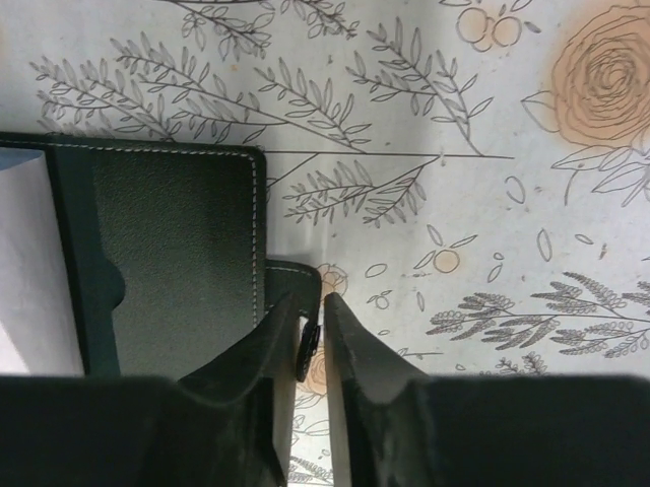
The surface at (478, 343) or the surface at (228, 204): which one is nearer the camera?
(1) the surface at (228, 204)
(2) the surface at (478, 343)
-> (1) the surface at (228, 204)
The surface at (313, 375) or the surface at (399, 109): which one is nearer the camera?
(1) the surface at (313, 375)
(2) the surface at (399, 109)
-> (2) the surface at (399, 109)
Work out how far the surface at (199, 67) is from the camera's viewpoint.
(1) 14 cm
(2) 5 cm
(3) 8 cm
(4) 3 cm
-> (1) 14 cm
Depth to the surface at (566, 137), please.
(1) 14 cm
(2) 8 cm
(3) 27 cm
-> (1) 14 cm
